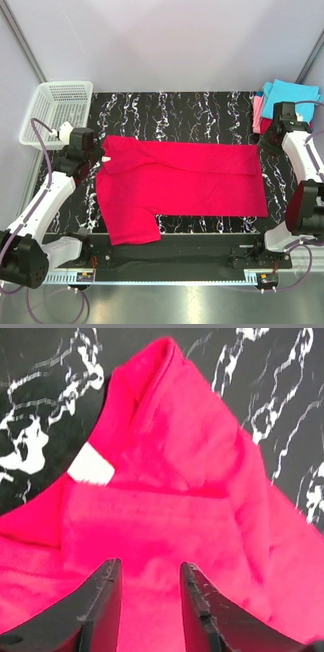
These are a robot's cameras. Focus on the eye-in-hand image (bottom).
- To pick up the white neck label @ [92, 466], how wide is it across, in centimeters? Roughly is fine. Tell me briefly.
- 3 cm, roughly.
- How far does the white neck label @ [92, 466] lie from the point of view of this shot, in centimeters? Roughly is fine. Tell me briefly.
- That's 29 cm.
